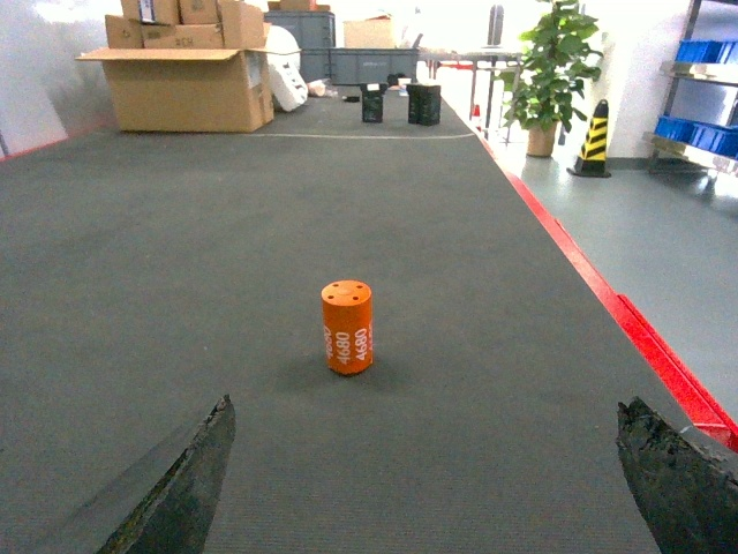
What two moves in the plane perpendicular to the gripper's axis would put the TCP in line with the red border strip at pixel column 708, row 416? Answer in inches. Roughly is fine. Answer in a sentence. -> The alignment correction needed for the red border strip at pixel column 708, row 416 in the gripper's own frame is 11 in right and 9 in down.
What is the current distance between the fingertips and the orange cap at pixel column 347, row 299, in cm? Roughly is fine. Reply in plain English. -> Straight-line range from the fingertips to the orange cap at pixel column 347, row 299: 30 cm.
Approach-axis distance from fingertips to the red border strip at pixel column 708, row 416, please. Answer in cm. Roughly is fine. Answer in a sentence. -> Counting only the direction the gripper points, the red border strip at pixel column 708, row 416 is ahead of the jaw tips by 21 cm.
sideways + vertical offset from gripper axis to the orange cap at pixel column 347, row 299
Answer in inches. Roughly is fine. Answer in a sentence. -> The alignment correction needed for the orange cap at pixel column 347, row 299 in gripper coordinates is 1 in left and 5 in down.
